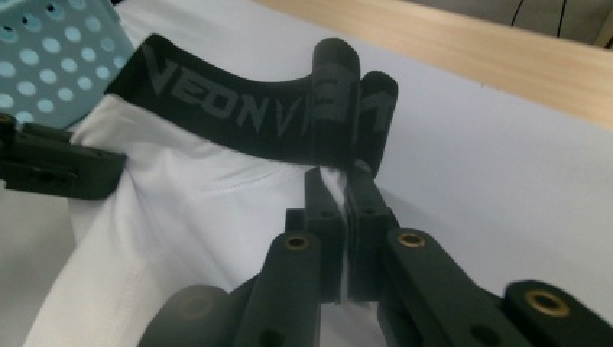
Query: Is the point at (467, 164) or is the point at (544, 16) the farther one from the camera?
A. the point at (544, 16)
B. the point at (467, 164)
Result: A. the point at (544, 16)
Query: Is the point at (200, 70) or the point at (386, 302) the nearer one?
A. the point at (386, 302)
B. the point at (200, 70)
Result: A. the point at (386, 302)
Query: I want to know how far the point at (539, 208) is from the camera.
A. 9.9 in
B. 3.2 in
C. 1.9 in
D. 5.7 in
Result: D. 5.7 in
Query: 8 in — is the point at (466, 168) closer than that to the camera?
A. Yes
B. No
Result: A. Yes
Query: depth from camera for the point at (419, 166)
A. 14.9 in
B. 9.9 in
C. 22.3 in
D. 6.6 in
Result: D. 6.6 in
